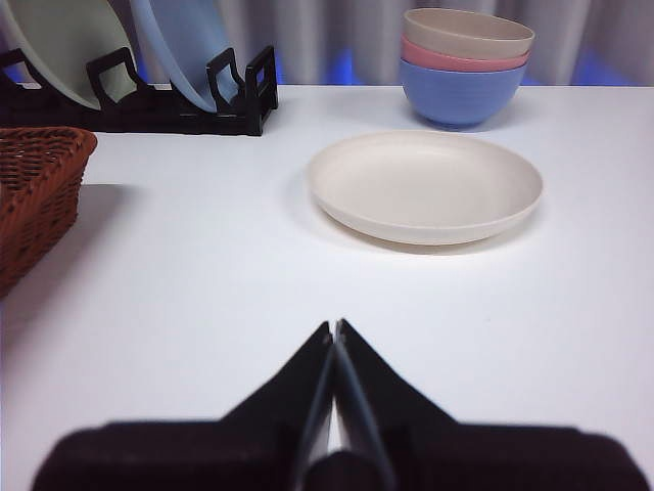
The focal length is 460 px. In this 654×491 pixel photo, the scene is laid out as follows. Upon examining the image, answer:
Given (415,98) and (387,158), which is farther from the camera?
(415,98)

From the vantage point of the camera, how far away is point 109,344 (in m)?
0.28

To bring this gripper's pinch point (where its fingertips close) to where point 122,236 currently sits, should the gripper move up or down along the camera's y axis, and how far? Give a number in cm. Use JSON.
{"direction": "up", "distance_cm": 3.2}

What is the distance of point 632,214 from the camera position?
40.0 centimetres

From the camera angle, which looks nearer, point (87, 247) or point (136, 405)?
point (136, 405)

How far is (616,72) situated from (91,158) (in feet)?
2.48

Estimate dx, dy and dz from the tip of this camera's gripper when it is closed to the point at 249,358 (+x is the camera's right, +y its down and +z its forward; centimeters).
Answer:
(-4.9, 4.0, 13.2)

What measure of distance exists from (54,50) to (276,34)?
0.32 meters

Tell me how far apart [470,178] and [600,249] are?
0.13 metres

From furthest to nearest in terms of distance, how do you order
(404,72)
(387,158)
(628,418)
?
(404,72) > (387,158) > (628,418)

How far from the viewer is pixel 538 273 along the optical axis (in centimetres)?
33.1

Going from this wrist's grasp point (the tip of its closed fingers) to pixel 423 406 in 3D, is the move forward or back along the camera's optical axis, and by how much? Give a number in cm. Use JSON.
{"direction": "back", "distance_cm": 4.9}

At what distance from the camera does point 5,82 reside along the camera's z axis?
0.62 metres

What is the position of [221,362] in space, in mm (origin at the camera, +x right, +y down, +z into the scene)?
(-65, 68, 263)

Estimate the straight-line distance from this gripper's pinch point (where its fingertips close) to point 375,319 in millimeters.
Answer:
162

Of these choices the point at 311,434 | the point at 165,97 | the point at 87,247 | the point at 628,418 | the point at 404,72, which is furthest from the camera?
the point at 165,97

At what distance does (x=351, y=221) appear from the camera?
1.160ft

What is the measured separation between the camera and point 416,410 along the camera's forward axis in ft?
0.27

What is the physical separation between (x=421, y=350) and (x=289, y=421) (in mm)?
203

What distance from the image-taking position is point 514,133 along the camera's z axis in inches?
21.98

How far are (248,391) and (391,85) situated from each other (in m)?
0.61

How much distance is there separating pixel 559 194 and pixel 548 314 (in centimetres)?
17.9

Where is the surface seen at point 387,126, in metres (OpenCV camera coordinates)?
(0.067, -0.149, 0.582)

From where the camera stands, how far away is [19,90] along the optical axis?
633 mm

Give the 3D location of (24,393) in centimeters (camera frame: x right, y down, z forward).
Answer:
(-16.5, 7.9, 24.5)

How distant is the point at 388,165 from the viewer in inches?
18.38

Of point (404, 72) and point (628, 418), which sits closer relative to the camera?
point (628, 418)
